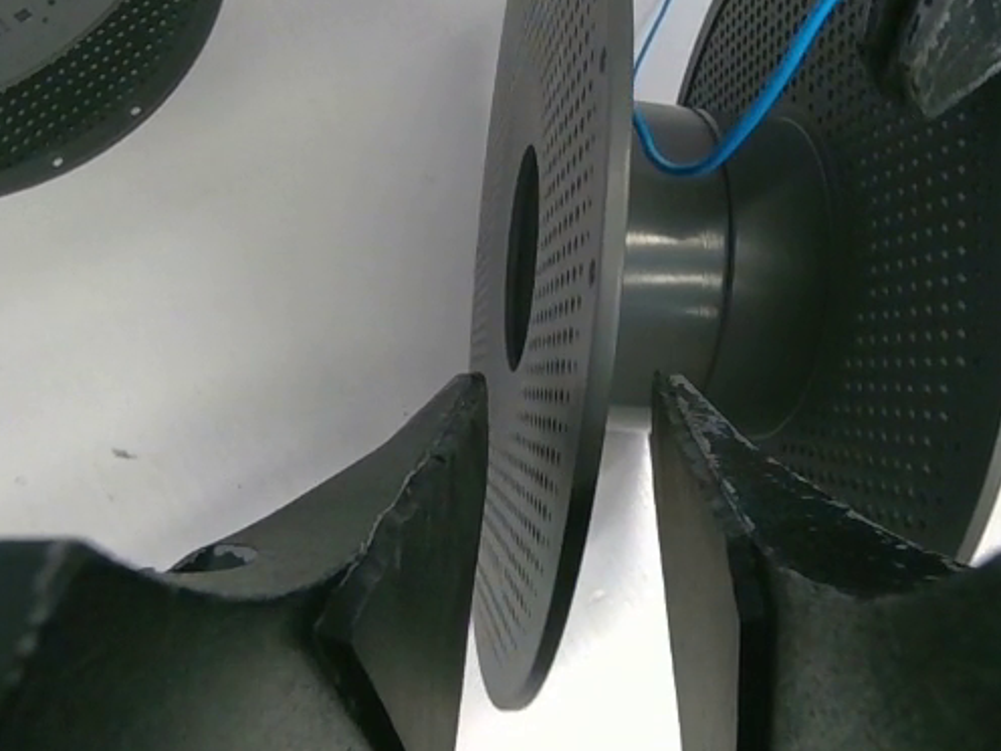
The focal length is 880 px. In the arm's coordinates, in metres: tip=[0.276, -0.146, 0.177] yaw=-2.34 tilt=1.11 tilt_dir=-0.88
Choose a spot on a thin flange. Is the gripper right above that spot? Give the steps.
Thin flange: at (564, 364)
Going straight down, the gripper lands at: (576, 397)
Error right in the image ≈ -0.004 m
Error up in the image ≈ 0.004 m
Image right, in the arm's axes = (cos(yaw), sin(yaw)) = (cos(-2.34), sin(-2.34)) = (-0.696, -0.718)
Image up, in the arm's axes = (-sin(yaw), cos(yaw)) = (0.718, -0.696)
Move = error right × image right + error up × image up = -0.004 × (-0.696, -0.718) + 0.004 × (0.718, -0.696) = (0.006, 0.000) m
New position = tip + move = (0.276, -0.146) + (0.006, 0.000) = (0.282, -0.146) m
Distance to move = √(0.006² + 0.000²) = 0.006 m
Lined up (within 0.02 m)? 0.006 < 0.02, so yes
